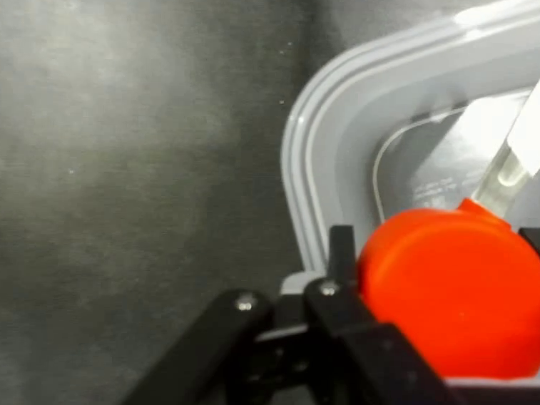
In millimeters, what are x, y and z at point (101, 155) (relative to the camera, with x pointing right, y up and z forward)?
(-77, 22, 258)

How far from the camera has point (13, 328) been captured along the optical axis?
0.276 metres

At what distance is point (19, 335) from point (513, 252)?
0.791ft

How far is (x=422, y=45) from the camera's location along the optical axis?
0.166 metres

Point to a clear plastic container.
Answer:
(380, 53)

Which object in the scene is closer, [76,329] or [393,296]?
[393,296]

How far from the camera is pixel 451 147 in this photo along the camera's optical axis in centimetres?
23.1

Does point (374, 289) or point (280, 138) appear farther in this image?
point (280, 138)

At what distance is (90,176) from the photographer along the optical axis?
0.260 m

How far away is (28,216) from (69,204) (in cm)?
2.0

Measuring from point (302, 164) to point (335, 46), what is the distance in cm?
9.2

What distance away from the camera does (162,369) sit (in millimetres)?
97

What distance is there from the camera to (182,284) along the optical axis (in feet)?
0.867

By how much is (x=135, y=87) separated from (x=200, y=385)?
0.613ft

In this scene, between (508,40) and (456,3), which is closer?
(508,40)

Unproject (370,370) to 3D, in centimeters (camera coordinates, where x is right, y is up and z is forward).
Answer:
(1.7, -2.8, 8.6)

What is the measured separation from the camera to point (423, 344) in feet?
0.409

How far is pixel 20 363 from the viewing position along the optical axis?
10.95 inches
